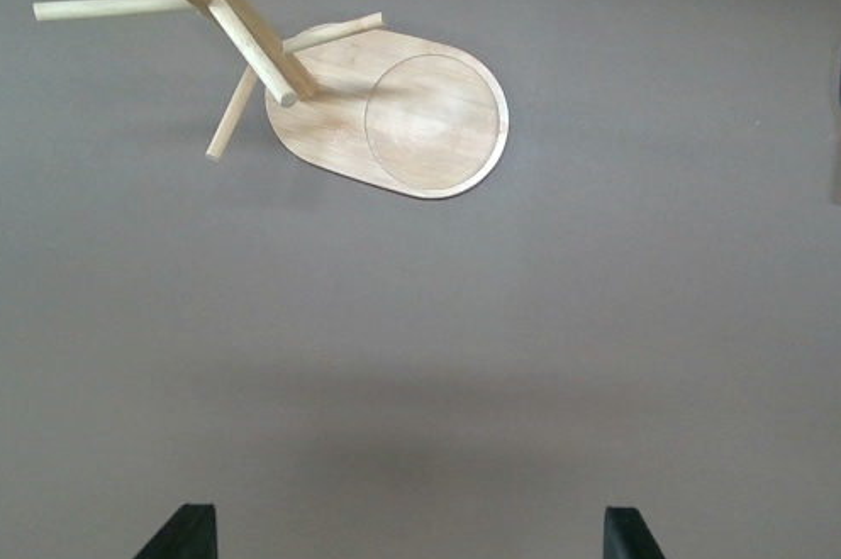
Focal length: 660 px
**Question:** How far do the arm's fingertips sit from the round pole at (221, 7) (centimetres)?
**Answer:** approximately 28.2 cm

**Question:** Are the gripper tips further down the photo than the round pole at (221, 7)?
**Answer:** yes

